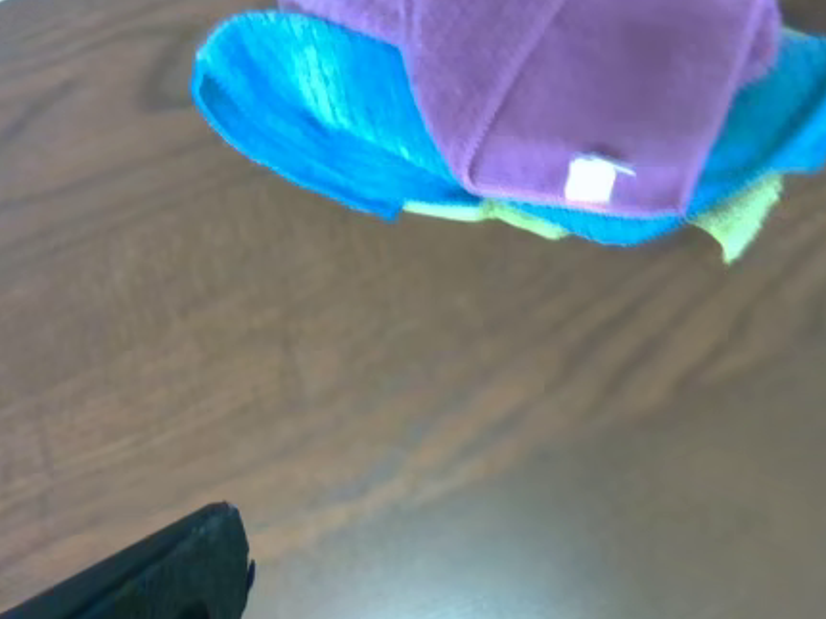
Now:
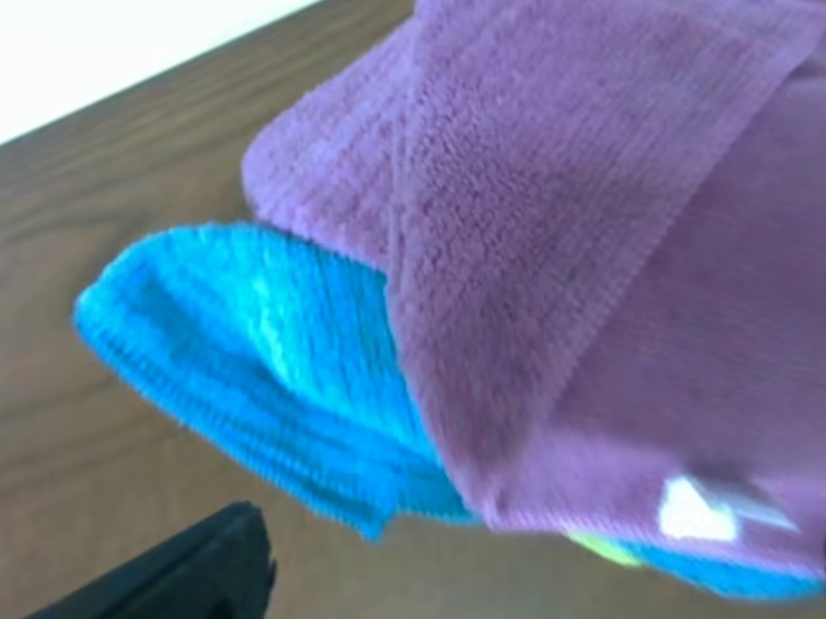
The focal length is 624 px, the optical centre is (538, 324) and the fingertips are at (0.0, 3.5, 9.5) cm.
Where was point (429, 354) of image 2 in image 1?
[429, 72]
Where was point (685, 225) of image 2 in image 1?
out of view
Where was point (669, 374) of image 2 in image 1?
[567, 90]
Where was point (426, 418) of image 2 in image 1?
[427, 116]
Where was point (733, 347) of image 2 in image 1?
[603, 74]
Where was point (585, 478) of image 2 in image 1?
[521, 166]
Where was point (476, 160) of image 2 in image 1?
out of view
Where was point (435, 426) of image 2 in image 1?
[433, 118]
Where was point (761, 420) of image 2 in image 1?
[620, 119]
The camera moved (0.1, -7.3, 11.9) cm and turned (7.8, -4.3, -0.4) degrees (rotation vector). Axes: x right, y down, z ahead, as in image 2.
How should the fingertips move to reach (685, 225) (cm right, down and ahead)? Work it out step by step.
Match in image 1: out of view, so can't triangulate
Depth by eye ≈ 16.1 cm
Right of the camera = (x - centre x) * depth / focal length = (685 - 538) * 16.1 / 624 = 3.8 cm
Down from the camera = (y - centre y) * depth / focal length = (225 - 324) * 16.1 / 624 = -2.6 cm
Offset = (right, down, depth) - fingertips = (3.8, -2.6, 16.1) - (0.0, 3.5, 9.5) = (3.8, -6.1, 6.6) cm
Is that point where the fingertips would close? no
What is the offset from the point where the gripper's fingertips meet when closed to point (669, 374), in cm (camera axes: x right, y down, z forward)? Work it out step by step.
Match in image 1: (567, 90)
Lens distortion: small
Without the rotation = (567, 90) rotated by (-7.8, 4.3, 0.4) degrees = (613, 182)
Parallax in y = 182 - 374 = -192 px
Pixels from centre = 182 - 324 = -142 px
Depth = (focal length * move down - pixels from centre * move ahead) / parallax = (624 * (-7.3) - (-142) * 11.9) / (-192) = (-4555.2 - (-1689.8)) / (-192) = -2865.4 / (-192) = 14.9 cm
Right of the camera = (x - centre x) * depth / focal length = (669 - 538) * 14.9 / 624 = 3.1 cm
Down from the camera = (y - centre y) * depth / focal length = (374 - 324) * 14.9 / 624 = 1.2 cm
Offset = (right, down, depth) - fingertips = (3.1, 1.2, 14.9) - (0.0, 3.5, 9.5) = (3.1, -2.3, 5.4) cm
Is that point where the fingertips would close? no
